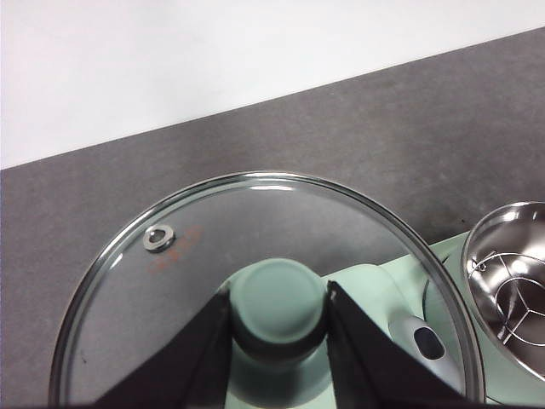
> Pick the nearer of the mint-green knob @ (x=278, y=309) and the steamer @ (x=511, y=282).
the mint-green knob
> Which lies at the greater depth: pixel (x=231, y=300) or pixel (x=387, y=221)?
pixel (x=387, y=221)
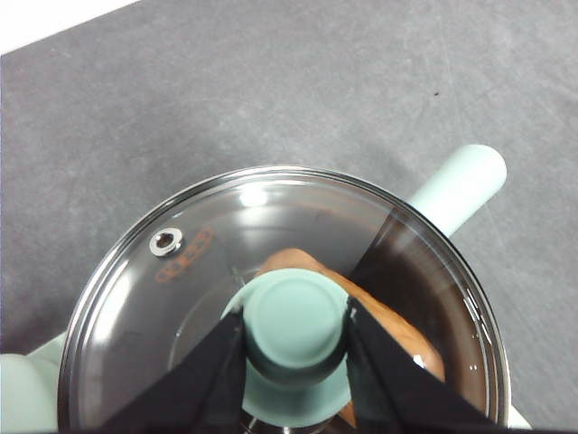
> Pick the nearer of the mint-green knob @ (x=295, y=318) and pixel (x=441, y=15).
the mint-green knob @ (x=295, y=318)
> Which lies at the greater depth: pixel (x=440, y=94) or pixel (x=231, y=270)?
pixel (x=440, y=94)
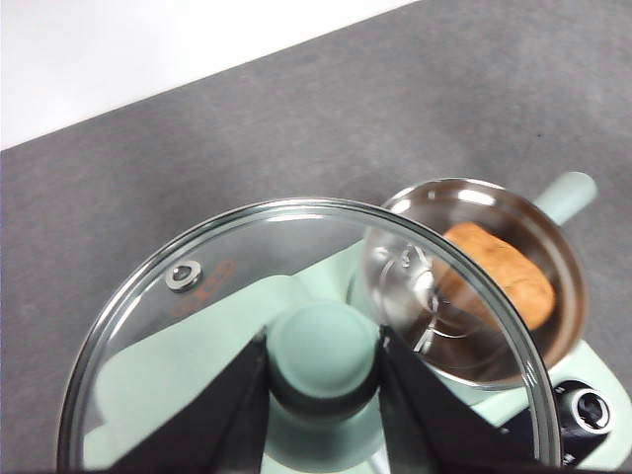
> Pick the nearer of pixel (x=253, y=287) and pixel (x=56, y=342).
pixel (x=253, y=287)
> Which lies at the greater depth: pixel (x=72, y=274) or pixel (x=278, y=208)?
pixel (x=72, y=274)
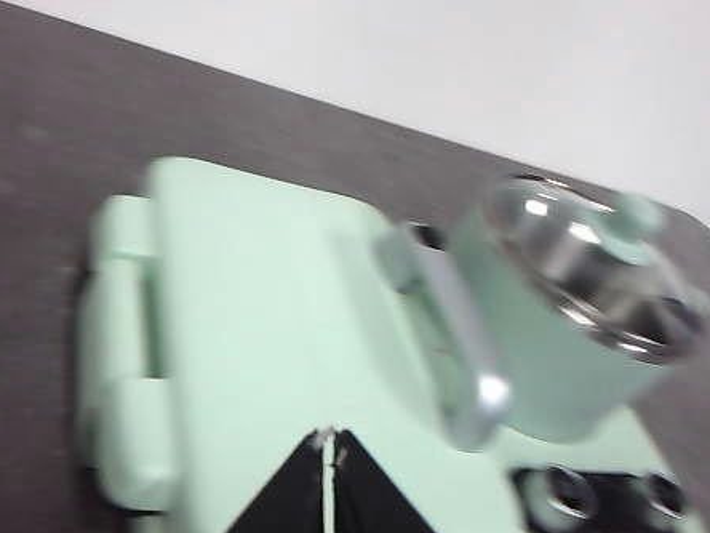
> Pick the nearer of pixel (x=365, y=162) and the griddle @ (x=261, y=327).
the griddle @ (x=261, y=327)
> Which lies at the greater depth: pixel (x=650, y=196) or pixel (x=491, y=172)?
pixel (x=650, y=196)
